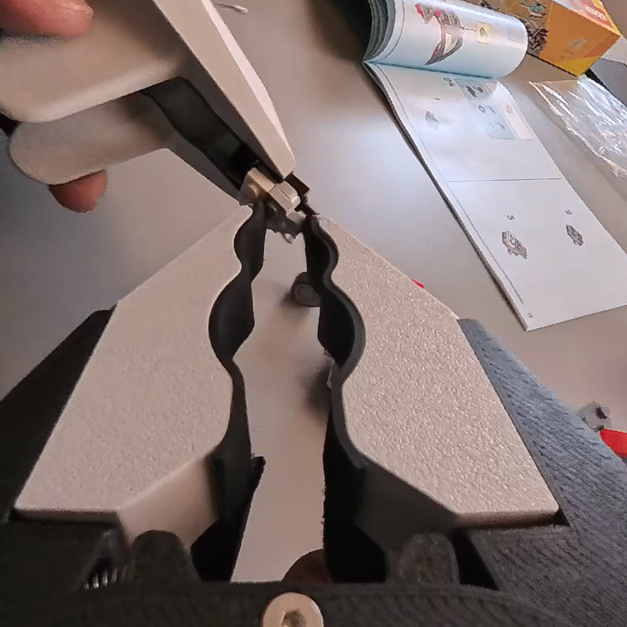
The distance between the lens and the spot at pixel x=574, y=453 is 3.0 in.
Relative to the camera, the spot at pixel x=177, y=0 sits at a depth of 4.8 in.
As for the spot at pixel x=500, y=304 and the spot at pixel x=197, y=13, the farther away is the spot at pixel x=500, y=304.
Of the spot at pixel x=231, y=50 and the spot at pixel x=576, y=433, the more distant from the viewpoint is the spot at pixel x=231, y=50.
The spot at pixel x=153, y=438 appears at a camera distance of 2.9 in.
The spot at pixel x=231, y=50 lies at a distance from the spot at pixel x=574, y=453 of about 4.6 in.
